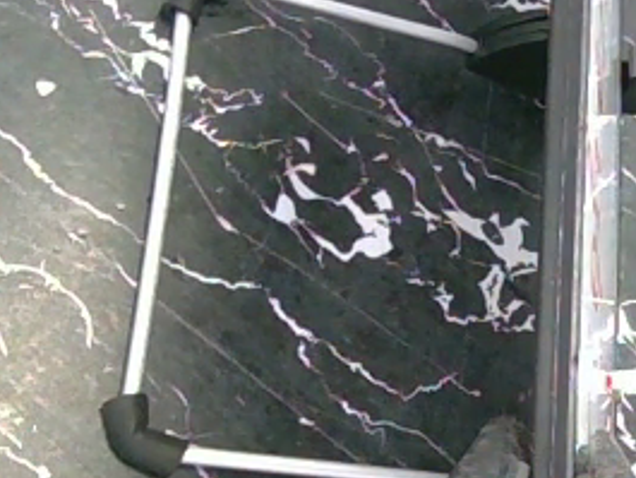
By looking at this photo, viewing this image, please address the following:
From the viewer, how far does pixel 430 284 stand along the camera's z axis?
0.342 metres

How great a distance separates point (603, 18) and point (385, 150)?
203mm

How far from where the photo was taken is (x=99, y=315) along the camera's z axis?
0.301 meters

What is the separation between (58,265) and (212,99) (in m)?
0.071

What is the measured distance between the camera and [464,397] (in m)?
0.332

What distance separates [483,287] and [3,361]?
148mm

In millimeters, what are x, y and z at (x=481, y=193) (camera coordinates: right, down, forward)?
(57, -16, 361)

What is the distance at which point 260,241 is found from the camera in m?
0.325

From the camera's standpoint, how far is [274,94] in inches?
13.55

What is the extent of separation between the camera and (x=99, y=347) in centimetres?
29.8

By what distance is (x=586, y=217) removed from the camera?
13.3 cm

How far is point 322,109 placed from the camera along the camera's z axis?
349 millimetres

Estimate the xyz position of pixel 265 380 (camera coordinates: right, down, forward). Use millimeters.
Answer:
(-14, 41, 310)

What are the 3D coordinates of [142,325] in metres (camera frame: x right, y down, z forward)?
(-0.046, 0.024, 0.303)

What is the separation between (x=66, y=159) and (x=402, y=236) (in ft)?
0.335

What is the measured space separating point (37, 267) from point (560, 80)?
0.631 feet

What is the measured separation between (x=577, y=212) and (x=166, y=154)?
0.678ft

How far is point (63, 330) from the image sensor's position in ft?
0.971
